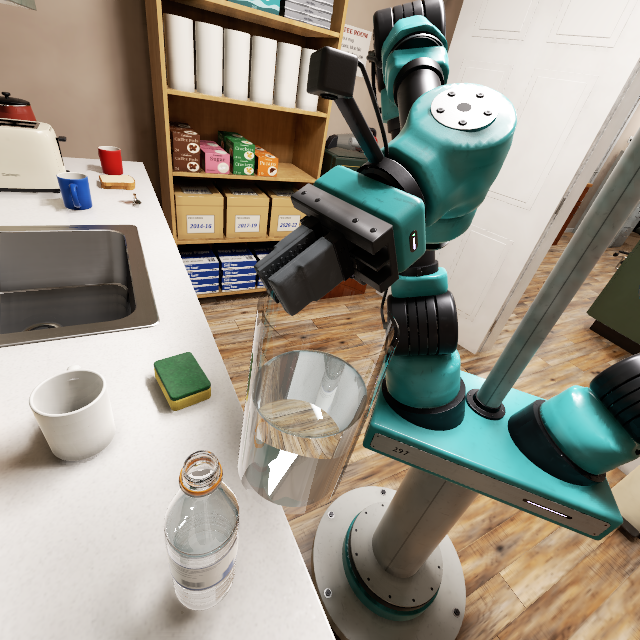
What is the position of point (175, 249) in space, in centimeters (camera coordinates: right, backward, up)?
(-41.3, -99.5, 20.1)

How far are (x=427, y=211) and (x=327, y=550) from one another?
1296 mm

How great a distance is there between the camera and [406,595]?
1065 mm

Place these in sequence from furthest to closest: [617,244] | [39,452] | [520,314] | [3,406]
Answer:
[617,244]
[520,314]
[3,406]
[39,452]

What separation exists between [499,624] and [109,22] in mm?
2955

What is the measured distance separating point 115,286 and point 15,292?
0.246 metres

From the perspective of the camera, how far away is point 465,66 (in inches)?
76.74

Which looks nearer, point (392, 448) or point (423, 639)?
point (392, 448)

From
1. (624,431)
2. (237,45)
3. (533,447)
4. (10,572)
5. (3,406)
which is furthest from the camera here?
(237,45)

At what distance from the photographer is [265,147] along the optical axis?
2301 millimetres

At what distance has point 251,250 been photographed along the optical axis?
8.113 ft

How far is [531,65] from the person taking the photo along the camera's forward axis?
174.0cm

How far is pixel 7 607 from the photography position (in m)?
0.337

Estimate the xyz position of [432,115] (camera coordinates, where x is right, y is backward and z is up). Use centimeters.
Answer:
(8.6, -26.7, 15.7)

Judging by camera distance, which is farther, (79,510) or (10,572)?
(79,510)

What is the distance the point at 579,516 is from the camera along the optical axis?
64.6cm

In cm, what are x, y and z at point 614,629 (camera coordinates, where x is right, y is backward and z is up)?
(102.1, -120.8, -107.3)

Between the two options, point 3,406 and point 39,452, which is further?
point 3,406

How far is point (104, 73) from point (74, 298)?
1443 millimetres

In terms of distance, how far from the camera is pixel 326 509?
4.517ft

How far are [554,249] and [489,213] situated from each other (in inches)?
141.41

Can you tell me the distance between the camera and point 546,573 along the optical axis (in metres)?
1.321

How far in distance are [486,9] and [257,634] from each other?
2582 mm
